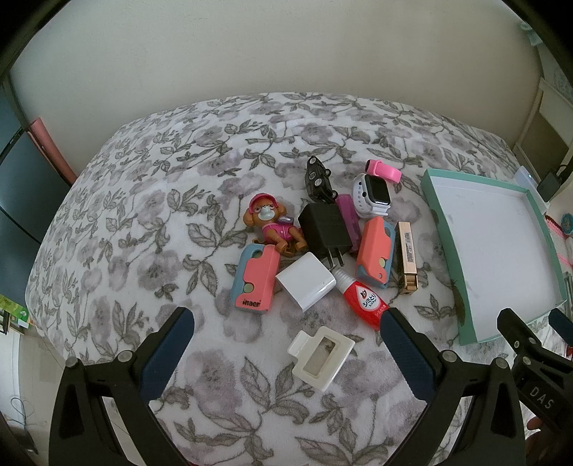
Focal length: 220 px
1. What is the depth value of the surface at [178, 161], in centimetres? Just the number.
36.0
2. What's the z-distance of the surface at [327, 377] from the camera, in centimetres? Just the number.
16.1
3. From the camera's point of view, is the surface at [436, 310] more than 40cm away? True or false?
False.
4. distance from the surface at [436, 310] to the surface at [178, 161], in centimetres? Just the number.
46.4
